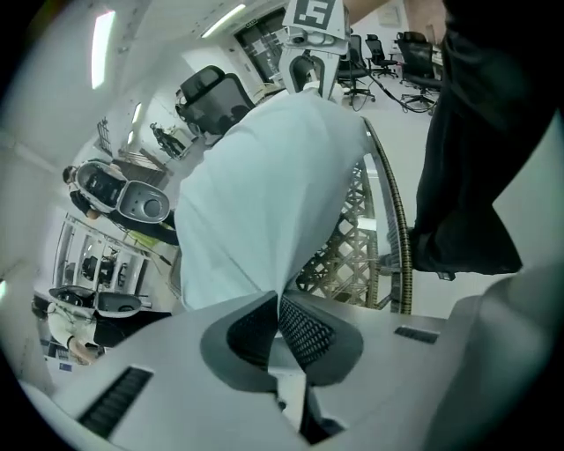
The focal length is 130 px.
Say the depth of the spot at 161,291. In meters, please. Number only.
1.500
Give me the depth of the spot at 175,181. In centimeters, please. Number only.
303.1
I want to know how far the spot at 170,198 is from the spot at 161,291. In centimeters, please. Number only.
217.9
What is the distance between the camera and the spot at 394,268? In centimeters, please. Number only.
16.1
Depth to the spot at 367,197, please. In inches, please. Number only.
9.0
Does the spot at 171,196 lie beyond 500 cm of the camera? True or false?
False
